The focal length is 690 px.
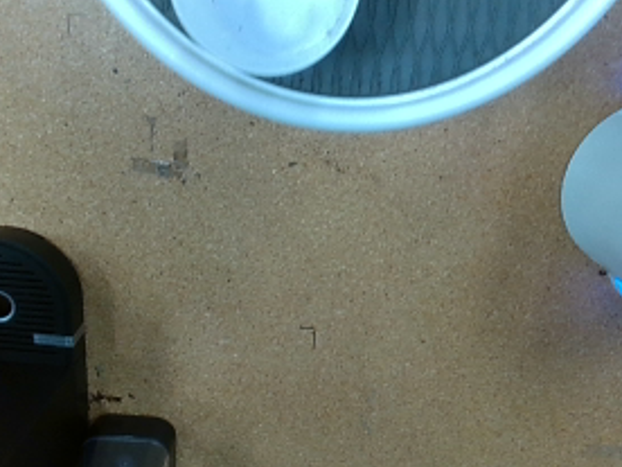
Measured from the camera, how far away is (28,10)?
20.41 inches

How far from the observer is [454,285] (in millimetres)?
581

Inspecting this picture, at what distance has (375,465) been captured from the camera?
64.9 centimetres

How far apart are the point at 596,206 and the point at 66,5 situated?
417 mm

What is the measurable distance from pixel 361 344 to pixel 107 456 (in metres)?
0.238

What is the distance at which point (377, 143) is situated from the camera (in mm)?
542

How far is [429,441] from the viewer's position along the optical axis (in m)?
0.637

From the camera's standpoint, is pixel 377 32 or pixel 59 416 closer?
pixel 377 32

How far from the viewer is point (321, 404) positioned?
2.060 ft

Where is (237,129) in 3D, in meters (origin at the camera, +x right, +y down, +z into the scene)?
(-0.057, -0.081, 0.543)

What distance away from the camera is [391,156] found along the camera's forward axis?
545mm

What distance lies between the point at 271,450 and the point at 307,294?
0.538 ft

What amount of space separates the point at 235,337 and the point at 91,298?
12.7cm

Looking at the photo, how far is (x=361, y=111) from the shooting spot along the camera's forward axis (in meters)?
0.349

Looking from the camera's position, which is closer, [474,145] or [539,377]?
[474,145]

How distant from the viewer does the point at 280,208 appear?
56.4cm

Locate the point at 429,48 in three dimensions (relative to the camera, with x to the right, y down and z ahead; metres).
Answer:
(0.059, -0.093, 0.344)

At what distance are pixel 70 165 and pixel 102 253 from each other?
0.253ft

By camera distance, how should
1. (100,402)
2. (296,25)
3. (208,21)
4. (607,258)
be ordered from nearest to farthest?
(208,21)
(296,25)
(607,258)
(100,402)

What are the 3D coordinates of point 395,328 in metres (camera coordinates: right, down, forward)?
(0.074, 0.082, 0.598)

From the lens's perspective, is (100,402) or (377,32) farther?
(100,402)

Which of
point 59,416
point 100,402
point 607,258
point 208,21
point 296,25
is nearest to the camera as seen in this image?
point 208,21

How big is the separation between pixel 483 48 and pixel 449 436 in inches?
15.98
